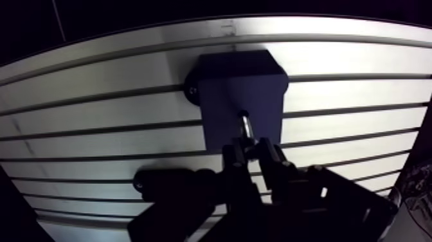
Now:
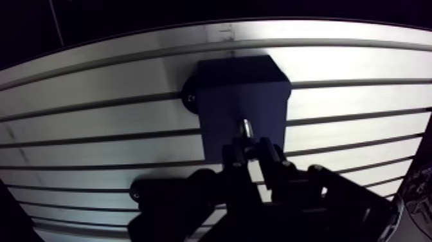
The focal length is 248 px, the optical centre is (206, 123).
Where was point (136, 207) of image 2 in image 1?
[140, 197]
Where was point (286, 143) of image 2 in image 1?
[283, 135]
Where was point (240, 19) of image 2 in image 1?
[239, 15]
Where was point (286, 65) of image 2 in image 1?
[284, 59]
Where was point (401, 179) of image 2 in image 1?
[398, 173]
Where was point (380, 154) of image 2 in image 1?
[377, 147]
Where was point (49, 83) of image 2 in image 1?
[54, 77]
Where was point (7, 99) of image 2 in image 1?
[12, 92]
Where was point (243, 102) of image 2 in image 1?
[243, 95]
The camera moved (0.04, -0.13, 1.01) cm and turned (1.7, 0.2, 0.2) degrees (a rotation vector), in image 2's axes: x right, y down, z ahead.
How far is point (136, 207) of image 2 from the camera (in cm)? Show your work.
In image 1: (140, 197)
Lens distortion: too large to triangulate
Estimated depth ≈ 37.8 cm
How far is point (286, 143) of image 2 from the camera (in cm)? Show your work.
In image 1: (283, 135)
Lens distortion: small
Corrected for the turn = (283, 135) rotated by (-1.7, -0.2, -0.2) degrees = (282, 142)
Disparity in x = 282 - 286 = -4 px, too small to triangulate
Estimated depth ≈ 30.6 cm
